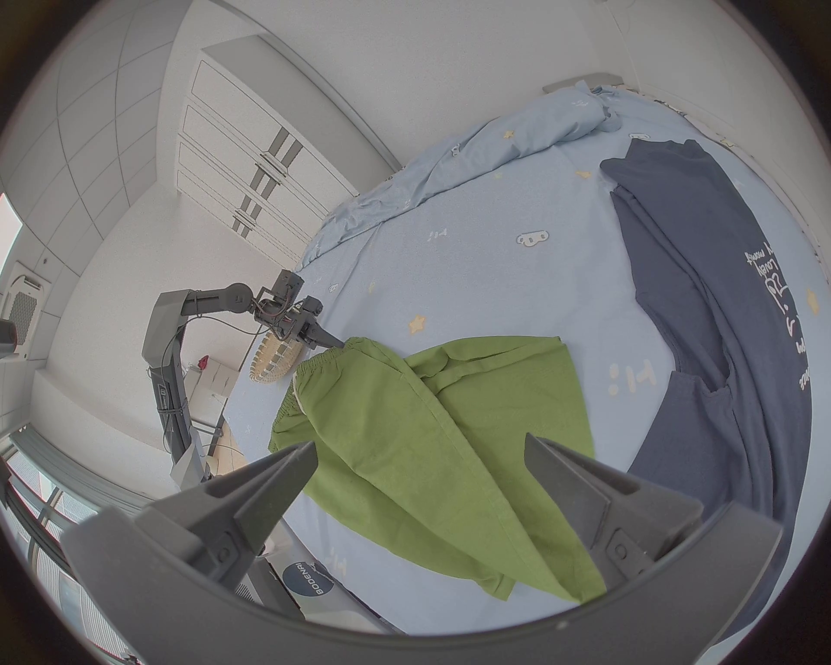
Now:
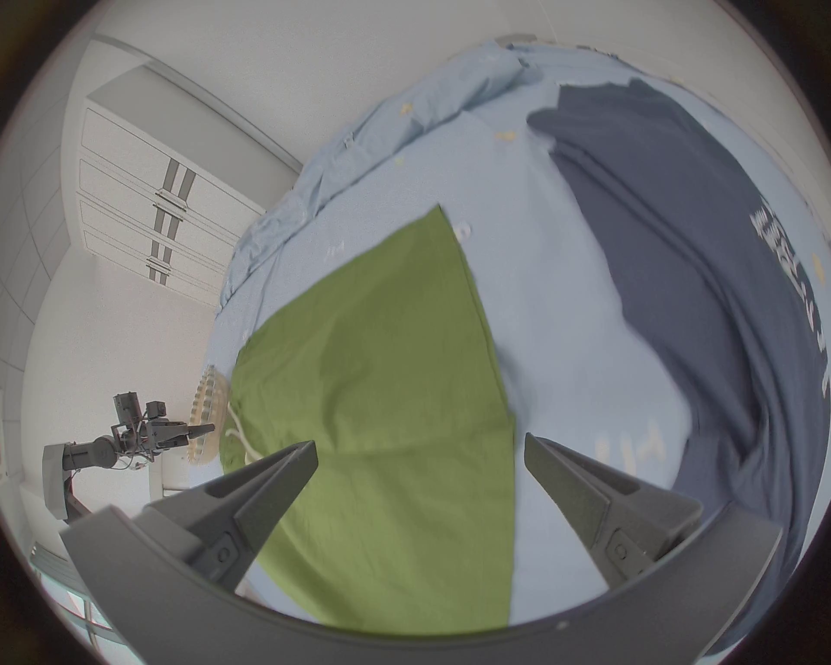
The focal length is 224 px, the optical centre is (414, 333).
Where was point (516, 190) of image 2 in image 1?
[582, 215]
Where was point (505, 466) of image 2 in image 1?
[548, 370]
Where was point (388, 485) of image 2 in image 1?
[461, 385]
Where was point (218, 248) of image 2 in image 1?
[306, 217]
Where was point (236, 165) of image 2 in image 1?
[339, 147]
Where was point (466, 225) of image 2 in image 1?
[544, 232]
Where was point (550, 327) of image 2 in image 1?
[587, 298]
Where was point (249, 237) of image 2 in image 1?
[345, 211]
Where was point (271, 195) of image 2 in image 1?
[365, 181]
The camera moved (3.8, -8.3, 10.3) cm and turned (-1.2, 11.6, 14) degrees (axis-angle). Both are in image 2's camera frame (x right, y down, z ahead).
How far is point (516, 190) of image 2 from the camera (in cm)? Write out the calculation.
In image 1: (582, 215)
Lens distortion: too large to triangulate
Depth ≈ 20.3 cm
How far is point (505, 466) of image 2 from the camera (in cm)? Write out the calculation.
In image 1: (548, 370)
Lens distortion: too large to triangulate
Depth ≈ 12.8 cm
